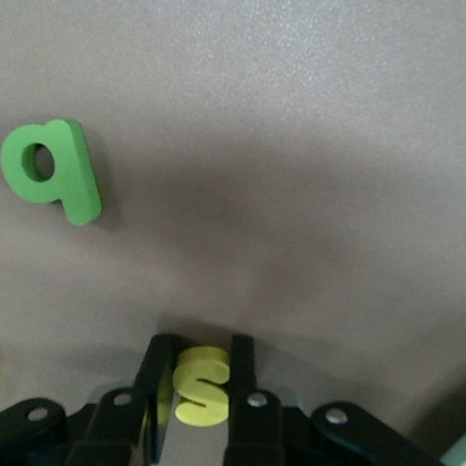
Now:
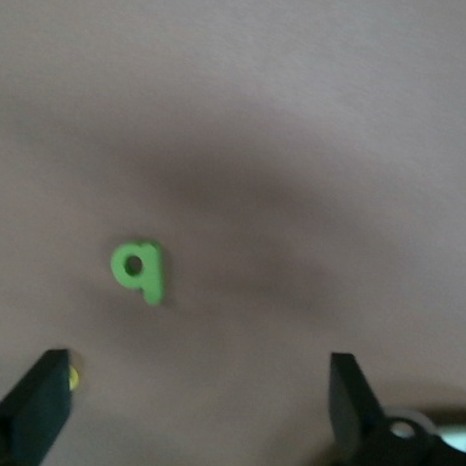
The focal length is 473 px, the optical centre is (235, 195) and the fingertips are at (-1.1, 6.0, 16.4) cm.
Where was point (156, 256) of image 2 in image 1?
[74, 142]
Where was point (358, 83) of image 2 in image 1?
out of view
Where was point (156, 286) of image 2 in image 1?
[83, 193]
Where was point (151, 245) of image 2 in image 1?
[63, 123]
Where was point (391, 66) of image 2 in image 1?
out of view
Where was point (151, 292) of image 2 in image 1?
[77, 205]
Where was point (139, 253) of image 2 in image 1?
[44, 139]
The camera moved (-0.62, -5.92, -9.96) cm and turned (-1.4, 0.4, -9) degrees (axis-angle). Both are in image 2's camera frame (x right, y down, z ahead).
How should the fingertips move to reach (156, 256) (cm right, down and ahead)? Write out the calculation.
In image 1: (74, 142)
Lens distortion: small
With the camera's turn undone = (74, 142) rotated by (1.4, -0.4, 9) degrees = (81, 105)
Parallax in y = 105 − 256 = -151 px
Pixels from centre = 105 − 195 = -90 px
Depth = (focal length × move down − pixels from centre × move ahead) / parallax = (473 × (-5.92) − (-90) × (-9.96)) / (-151) = (-2800.16 − 896.4) / (-151) = -3696.56 / (-151) = 24.5 cm
Right of the camera = (x − centre x) × depth / focal length = (156 − 235) × 24.5 / 473 = -4.1 cm
Down from the camera = (y − centre y) × depth / focal length = (256 − 195) × 24.5 / 473 = 3.2 cm
Offset = (right, down, depth) − fingertips = (-4.1, 3.2, 24.5) − (-1.1, 6.0, 16.4) = (-3.0, -2.8, 8.1) cm
Between the fingers? no
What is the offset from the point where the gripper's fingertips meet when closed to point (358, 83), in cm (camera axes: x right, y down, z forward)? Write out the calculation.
In image 1: out of view, so can't triangulate
Estimated depth ≈ 22.4 cm
Right of the camera = (x − centre x) × depth / focal length = (358 − 235) × 22.4 / 473 = 5.8 cm
Down from the camera = (y − centre y) × depth / focal length = (83 − 195) × 22.4 / 473 = -5.3 cm
Offset = (right, down, depth) − fingertips = (5.8, -5.3, 22.4) − (-1.1, 6.0, 16.4) = (6.9, -11.3, 6.0) cm
Between the fingers? no
